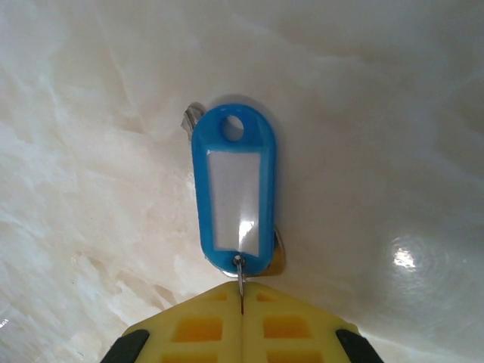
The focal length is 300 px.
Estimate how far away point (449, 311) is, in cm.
7.3
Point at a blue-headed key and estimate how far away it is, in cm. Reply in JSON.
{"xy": [234, 170], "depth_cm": 7.5}
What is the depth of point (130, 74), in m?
0.081
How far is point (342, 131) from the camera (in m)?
0.065
